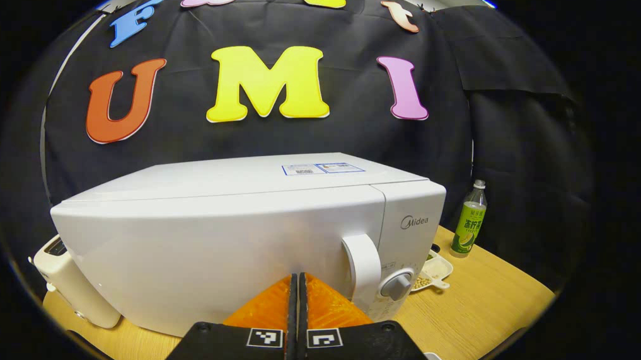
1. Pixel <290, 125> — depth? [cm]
Roughly 54.7 cm from the viewpoint.
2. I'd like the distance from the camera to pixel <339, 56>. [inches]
Close to 21.9 in.
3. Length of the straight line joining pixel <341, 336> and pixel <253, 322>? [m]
About 0.045 m, straight-line.
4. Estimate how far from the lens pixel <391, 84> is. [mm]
That's 611 mm.
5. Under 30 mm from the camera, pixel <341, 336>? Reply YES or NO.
NO.
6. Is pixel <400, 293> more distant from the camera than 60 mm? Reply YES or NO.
YES.
